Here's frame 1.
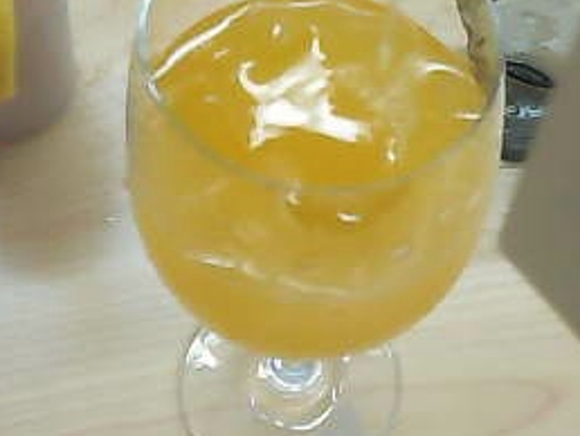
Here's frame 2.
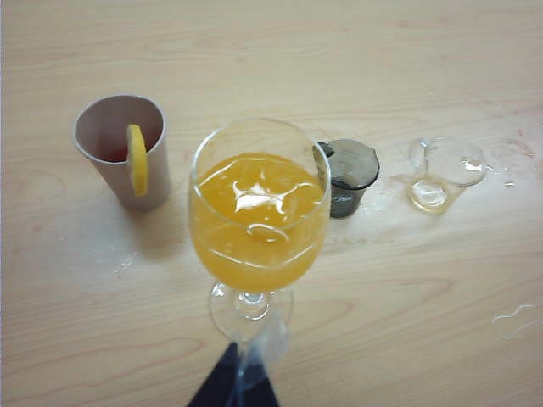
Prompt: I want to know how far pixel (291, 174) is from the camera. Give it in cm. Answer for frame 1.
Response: 18.3 cm

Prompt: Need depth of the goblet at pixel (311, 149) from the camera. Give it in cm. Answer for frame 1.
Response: 18.7 cm

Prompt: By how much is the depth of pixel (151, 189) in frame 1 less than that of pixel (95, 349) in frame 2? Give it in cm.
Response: 11.8 cm

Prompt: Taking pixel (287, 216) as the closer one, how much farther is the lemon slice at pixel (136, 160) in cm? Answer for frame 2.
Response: 7.6 cm

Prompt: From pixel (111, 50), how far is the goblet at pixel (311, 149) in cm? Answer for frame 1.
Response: 23.9 cm

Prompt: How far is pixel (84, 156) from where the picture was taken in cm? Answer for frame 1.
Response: 38.7 cm

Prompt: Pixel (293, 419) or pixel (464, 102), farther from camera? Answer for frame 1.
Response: pixel (293, 419)

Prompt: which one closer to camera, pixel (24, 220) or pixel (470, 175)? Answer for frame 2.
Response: pixel (24, 220)

